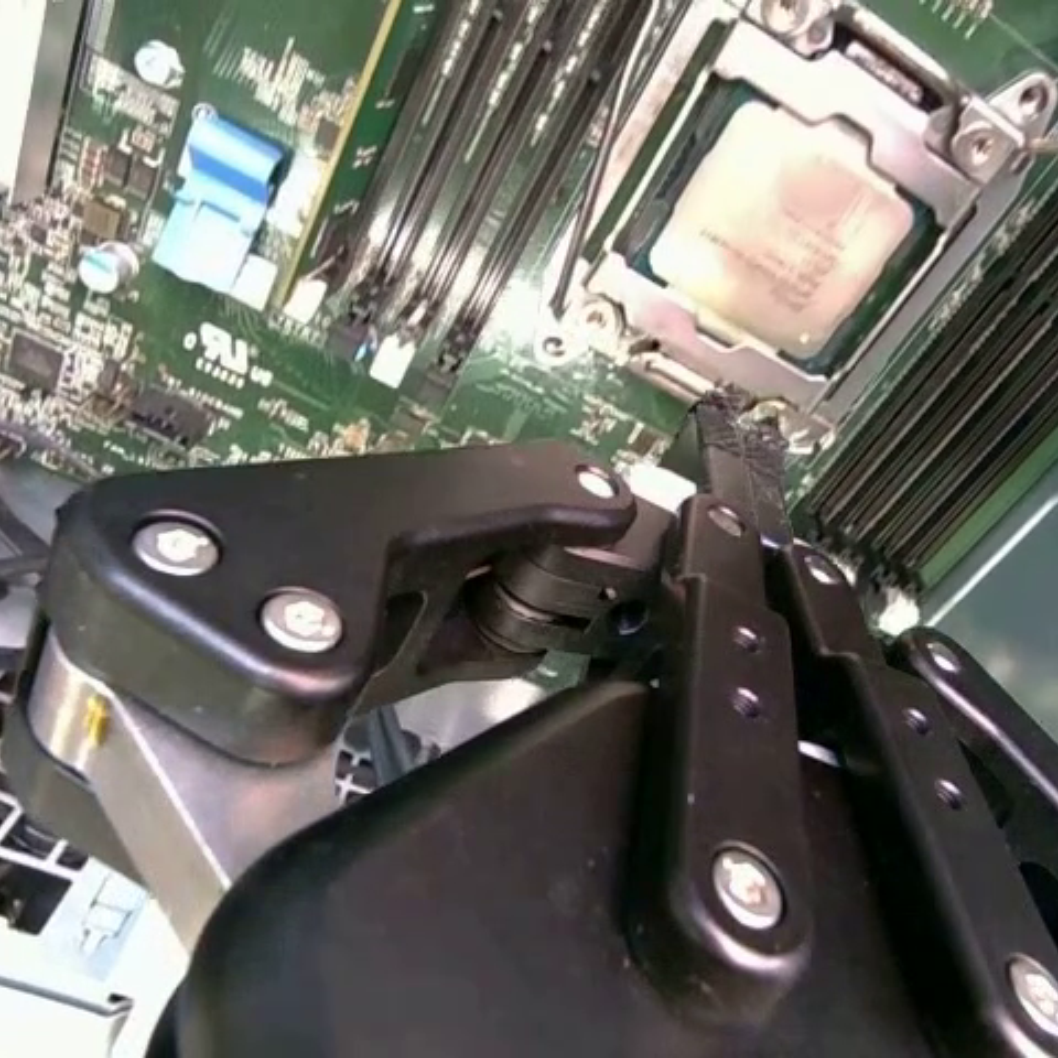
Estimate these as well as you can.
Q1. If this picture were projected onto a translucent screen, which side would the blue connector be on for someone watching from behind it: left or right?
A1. Right

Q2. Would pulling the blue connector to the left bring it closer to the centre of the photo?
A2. No

